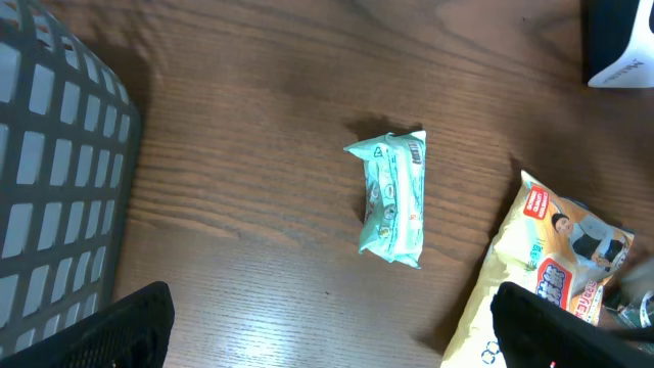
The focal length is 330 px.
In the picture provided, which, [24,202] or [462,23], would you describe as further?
[462,23]

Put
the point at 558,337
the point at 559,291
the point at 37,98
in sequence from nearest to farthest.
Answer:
the point at 558,337 < the point at 37,98 < the point at 559,291

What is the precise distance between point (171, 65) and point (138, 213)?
0.143 meters

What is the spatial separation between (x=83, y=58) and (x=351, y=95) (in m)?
0.213

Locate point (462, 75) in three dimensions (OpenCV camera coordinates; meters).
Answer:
(0.134, -0.110, 0.334)

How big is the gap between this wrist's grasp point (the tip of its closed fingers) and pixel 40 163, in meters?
0.178

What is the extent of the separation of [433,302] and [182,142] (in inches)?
11.19

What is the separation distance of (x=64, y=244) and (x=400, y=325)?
0.276 metres

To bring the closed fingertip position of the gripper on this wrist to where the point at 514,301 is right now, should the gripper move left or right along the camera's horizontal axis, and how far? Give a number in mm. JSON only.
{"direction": "right", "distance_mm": 47}

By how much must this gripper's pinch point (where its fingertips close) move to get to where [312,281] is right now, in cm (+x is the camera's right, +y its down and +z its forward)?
(-1.6, 5.8, 21.8)

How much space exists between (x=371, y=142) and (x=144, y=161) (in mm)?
212

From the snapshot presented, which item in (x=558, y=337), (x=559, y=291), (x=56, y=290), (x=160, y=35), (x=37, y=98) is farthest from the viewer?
(x=160, y=35)

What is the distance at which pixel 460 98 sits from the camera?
0.332 m

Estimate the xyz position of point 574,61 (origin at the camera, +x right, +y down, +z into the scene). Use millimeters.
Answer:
(255, -128, 341)

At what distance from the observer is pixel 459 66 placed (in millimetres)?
334

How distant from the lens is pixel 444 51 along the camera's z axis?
1.096 feet

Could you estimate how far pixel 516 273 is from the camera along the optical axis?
0.293m

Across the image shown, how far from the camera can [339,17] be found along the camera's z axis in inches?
12.99

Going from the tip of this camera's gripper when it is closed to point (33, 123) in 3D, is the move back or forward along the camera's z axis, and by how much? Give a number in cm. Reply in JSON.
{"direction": "forward", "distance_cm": 7.0}

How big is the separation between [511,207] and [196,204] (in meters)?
0.295

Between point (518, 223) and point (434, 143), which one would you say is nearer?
point (518, 223)

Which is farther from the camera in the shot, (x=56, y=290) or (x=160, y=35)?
(x=160, y=35)

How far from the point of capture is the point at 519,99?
0.335 m

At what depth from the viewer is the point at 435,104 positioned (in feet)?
1.083

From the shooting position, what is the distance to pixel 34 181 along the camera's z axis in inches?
6.78

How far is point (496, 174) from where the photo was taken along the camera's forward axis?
32.9 cm

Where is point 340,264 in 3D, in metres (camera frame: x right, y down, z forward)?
(0.011, 0.076, 0.315)
